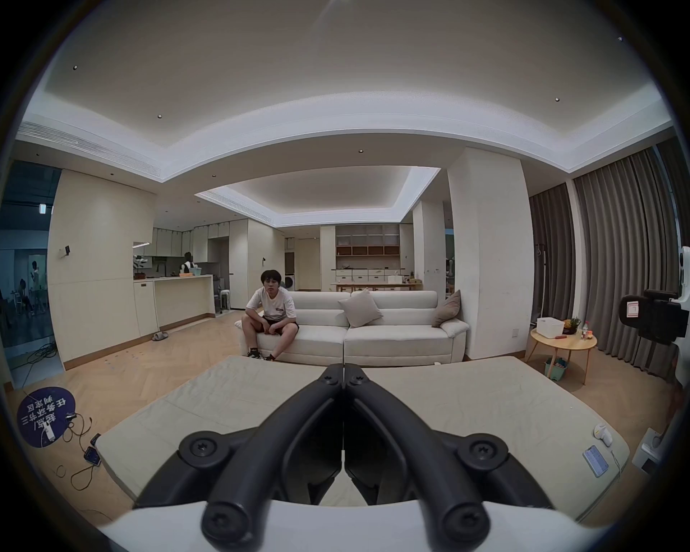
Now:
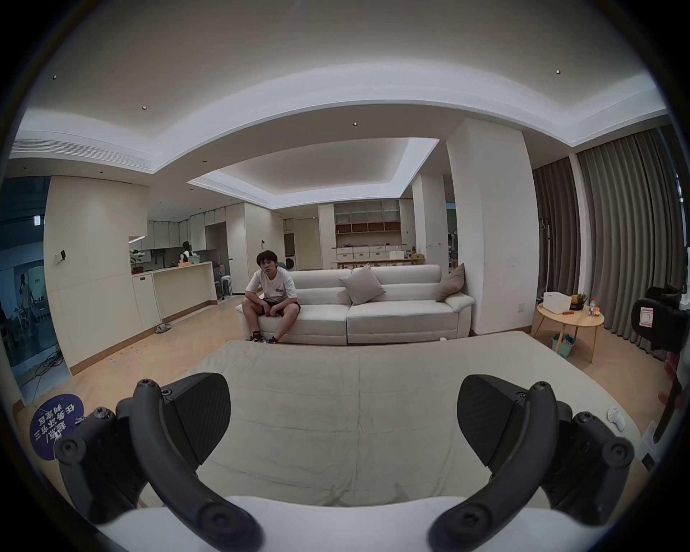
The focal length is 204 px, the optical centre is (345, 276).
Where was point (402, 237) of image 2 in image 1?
[401, 261]
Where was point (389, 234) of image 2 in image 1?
[388, 258]
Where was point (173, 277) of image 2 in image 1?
[173, 287]
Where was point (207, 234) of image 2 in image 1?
[209, 246]
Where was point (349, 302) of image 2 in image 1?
[347, 325]
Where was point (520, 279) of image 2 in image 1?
[515, 305]
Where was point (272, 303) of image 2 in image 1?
[271, 321]
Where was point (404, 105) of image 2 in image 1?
[408, 135]
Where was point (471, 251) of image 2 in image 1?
[467, 278]
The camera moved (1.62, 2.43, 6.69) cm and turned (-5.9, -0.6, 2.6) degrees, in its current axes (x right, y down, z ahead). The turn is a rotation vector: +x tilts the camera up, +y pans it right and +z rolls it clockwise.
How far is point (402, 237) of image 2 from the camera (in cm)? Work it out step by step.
In image 1: (401, 261)
Lens distortion: small
Without the rotation = (401, 261) rotated by (5.9, 0.6, -2.6) degrees = (403, 237)
Disparity in x = 403 - 402 = 1 px, too small to triangulate
Estimated depth ≈ 570.2 cm
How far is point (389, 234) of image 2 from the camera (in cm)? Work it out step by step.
In image 1: (388, 258)
Lens distortion: small
Without the rotation = (388, 258) rotated by (5.9, 0.6, -2.6) degrees = (390, 234)
Disparity in x = 390 - 389 = 1 px, too small to triangulate
Estimated depth ≈ 576.2 cm
